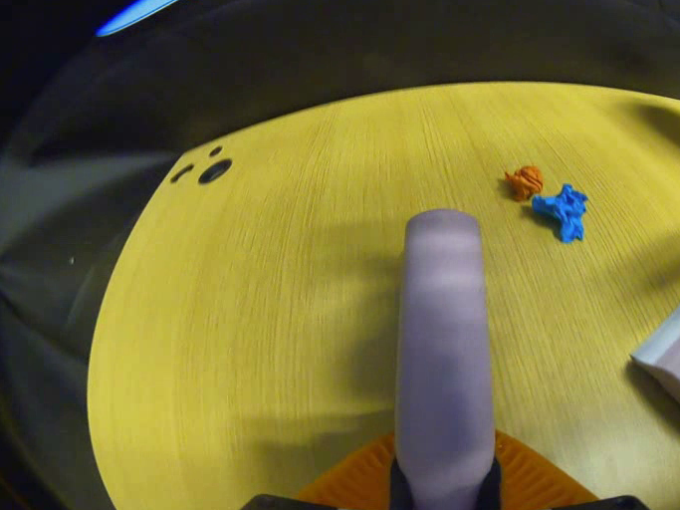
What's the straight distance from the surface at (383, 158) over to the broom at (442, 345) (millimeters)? approximately 236 millimeters
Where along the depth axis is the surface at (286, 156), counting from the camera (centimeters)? approximately 35.2 centimeters
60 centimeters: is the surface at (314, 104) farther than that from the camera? no
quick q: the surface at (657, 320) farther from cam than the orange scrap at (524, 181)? no
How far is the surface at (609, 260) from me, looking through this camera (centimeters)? approximately 15.6 centimeters
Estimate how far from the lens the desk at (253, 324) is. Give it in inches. approximately 8.5 inches
